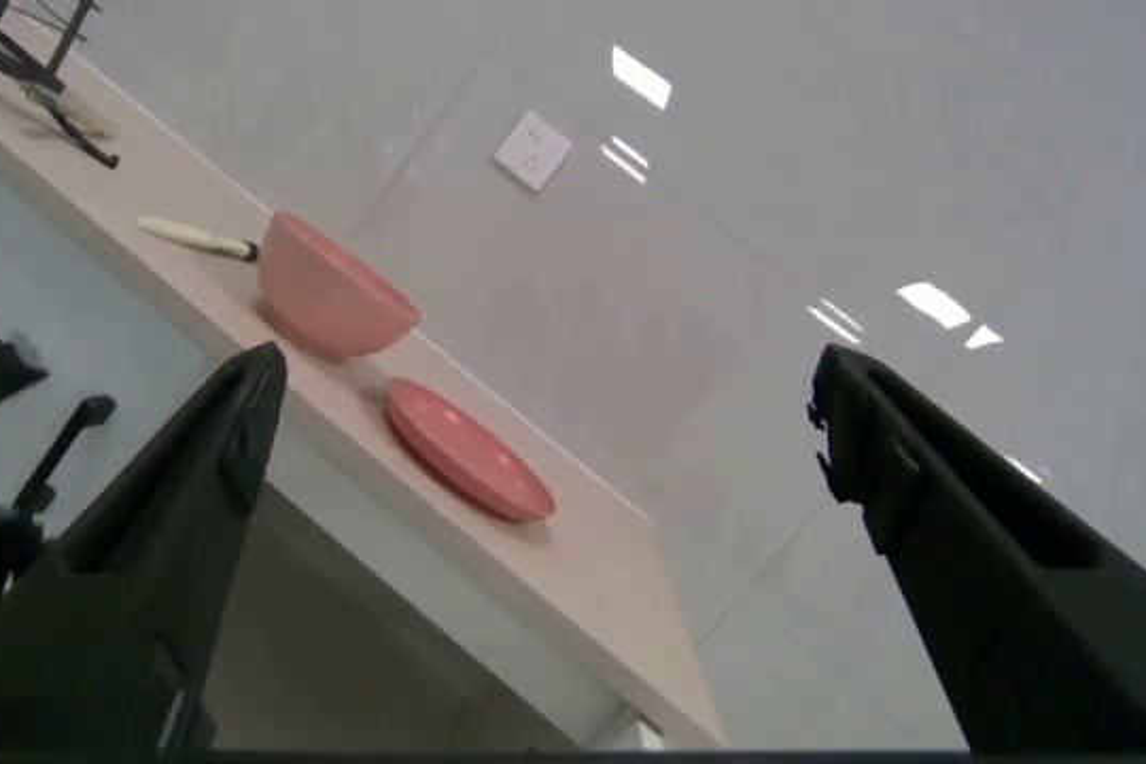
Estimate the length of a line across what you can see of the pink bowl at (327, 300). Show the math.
Physical span: about 12.0 cm
Edges: (261, 248), (384, 346)
Apparent span = sqrt((384 - 261)^2 + (346 - 248)^2) = 157 px
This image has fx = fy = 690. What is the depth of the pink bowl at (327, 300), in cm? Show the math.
Depth = focal length * physical span / apparent span = 690 * 12.0 / 157 = 52.7 cm
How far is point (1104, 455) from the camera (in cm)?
88.8
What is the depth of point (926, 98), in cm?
89.6
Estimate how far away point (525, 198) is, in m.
1.009
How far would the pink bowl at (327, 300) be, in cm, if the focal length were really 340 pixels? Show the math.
Depth = focal length * physical span / apparent span = 340 * 12.0 / 157 = 26.0 cm
